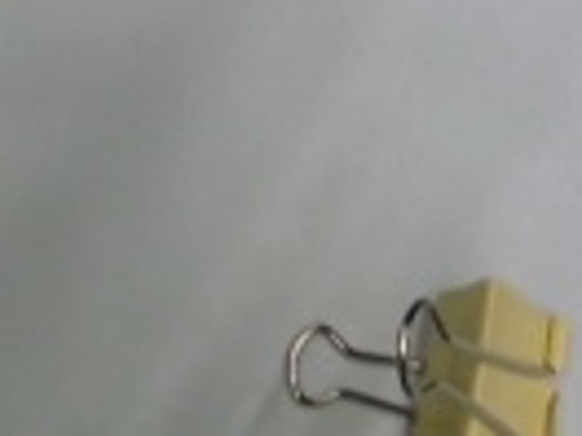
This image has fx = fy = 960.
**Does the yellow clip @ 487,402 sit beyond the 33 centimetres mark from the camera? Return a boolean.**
False

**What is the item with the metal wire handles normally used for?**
Holding sheets of paper together

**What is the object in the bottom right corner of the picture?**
It is a yellow binder clip with silver metal handles.

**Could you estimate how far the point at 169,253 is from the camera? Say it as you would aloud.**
Twenty-two centimetres

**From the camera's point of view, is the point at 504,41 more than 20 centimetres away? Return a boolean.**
True

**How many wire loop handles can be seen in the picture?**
There are two wire loop handles.

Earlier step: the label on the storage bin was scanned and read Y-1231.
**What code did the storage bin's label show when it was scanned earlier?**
The storage bin's label read Y-1231.

